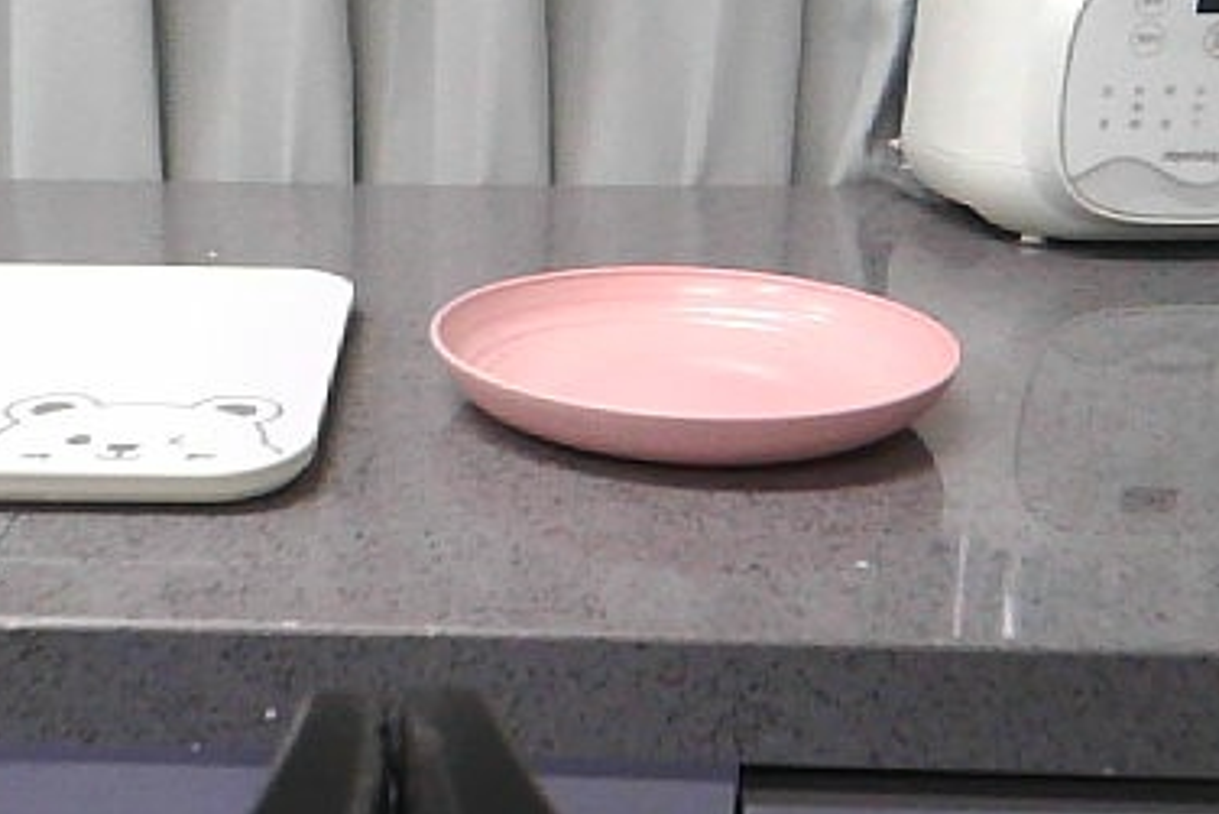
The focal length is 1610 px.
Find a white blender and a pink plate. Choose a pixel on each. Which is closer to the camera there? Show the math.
White blender: pixel (1136, 43), depth ≈ 78.0 cm
Pink plate: pixel (705, 368), depth ≈ 64.8 cm
Depths: 64.8 < 78.0
Closer: pink plate
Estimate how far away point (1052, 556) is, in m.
0.486
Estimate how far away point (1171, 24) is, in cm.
77.6
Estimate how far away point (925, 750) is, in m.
0.443
